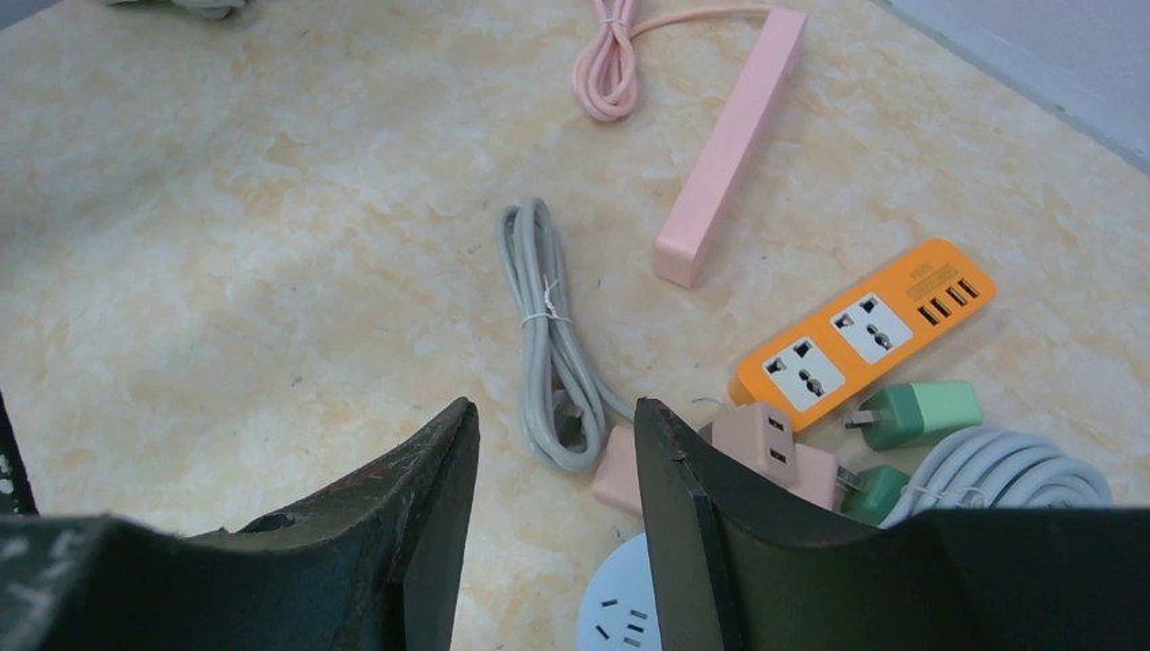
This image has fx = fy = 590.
| the plug @ <911, 414> width | 3 cm. |
| farther item, the white power strip @ <616, 610> vs the orange power strip @ <821, 362> | The orange power strip. |
| direct distance the white power strip @ <616, 610>–the pink power strip @ <712, 182> | 25 cm. |
| the plug @ <911, 414> depth estimate | 30 cm. |
| the pink power strip @ <712, 182> depth (from camera) | 36 cm. |
